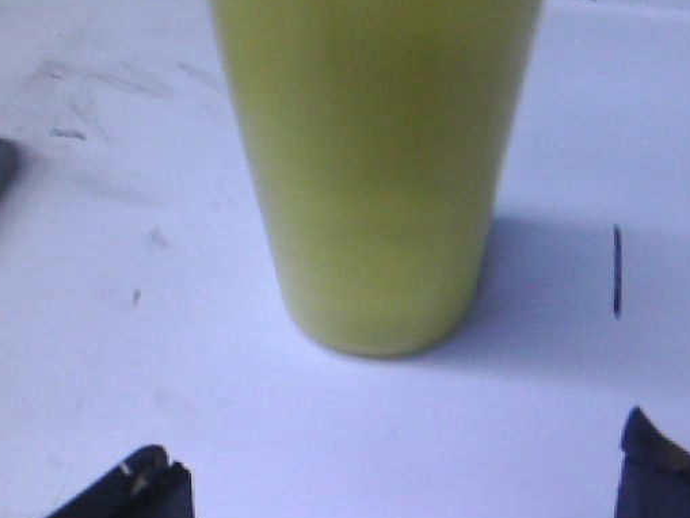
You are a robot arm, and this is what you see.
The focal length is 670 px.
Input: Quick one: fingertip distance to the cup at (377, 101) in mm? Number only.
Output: 69
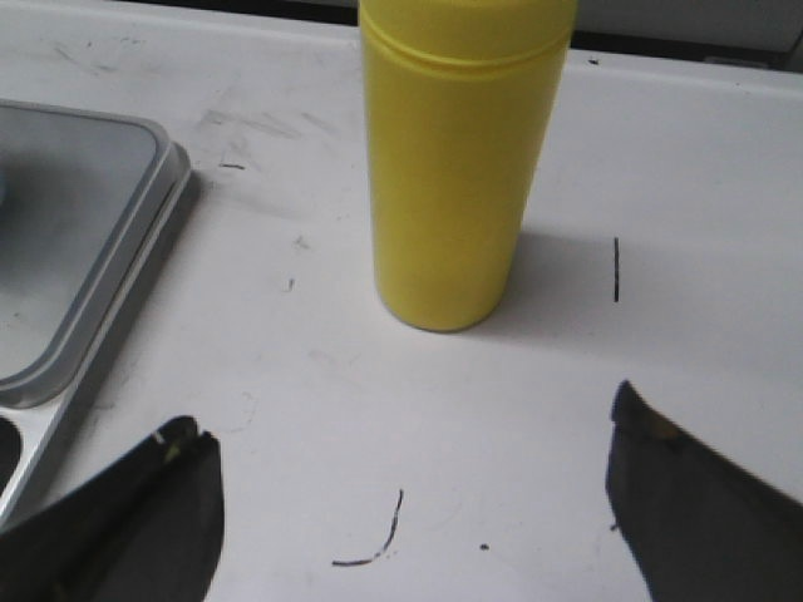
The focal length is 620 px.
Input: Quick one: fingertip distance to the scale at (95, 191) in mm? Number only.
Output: 229
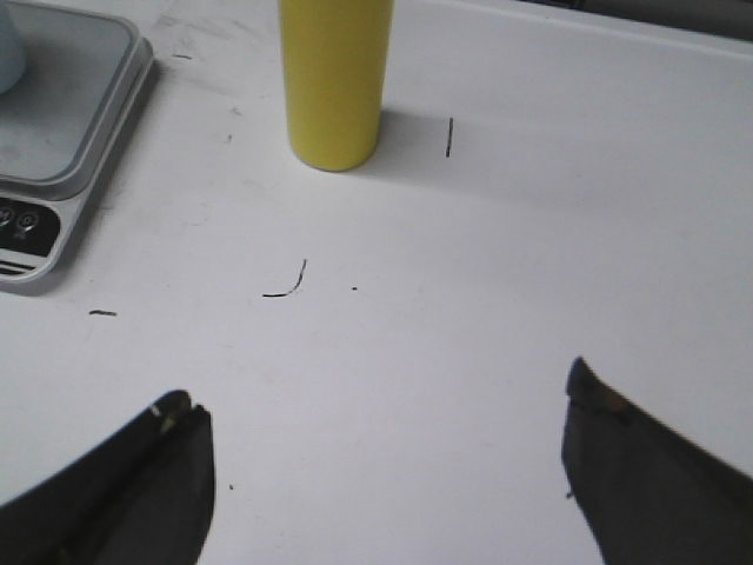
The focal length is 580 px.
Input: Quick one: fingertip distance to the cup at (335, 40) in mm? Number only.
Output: 240
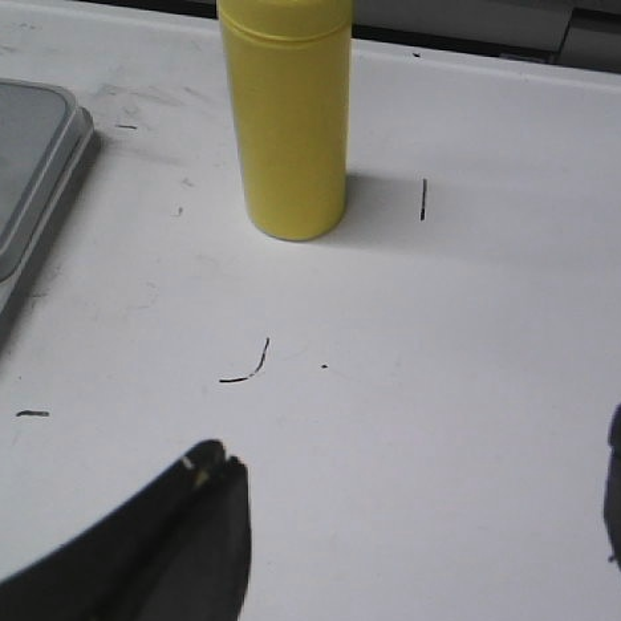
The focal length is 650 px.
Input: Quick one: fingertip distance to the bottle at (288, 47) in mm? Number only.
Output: 239
